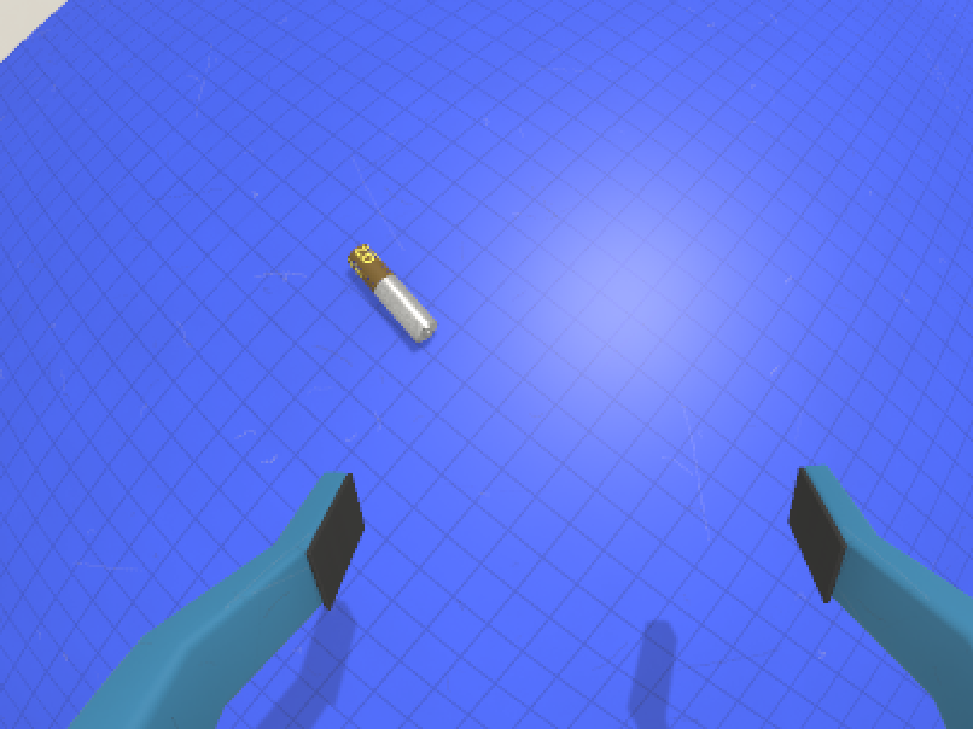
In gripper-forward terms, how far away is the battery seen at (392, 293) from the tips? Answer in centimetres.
9.6 cm.
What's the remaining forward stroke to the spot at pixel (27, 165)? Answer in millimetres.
139 mm.
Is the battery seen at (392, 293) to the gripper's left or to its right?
Left.
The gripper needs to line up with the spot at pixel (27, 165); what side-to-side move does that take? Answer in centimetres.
29.4 cm left.
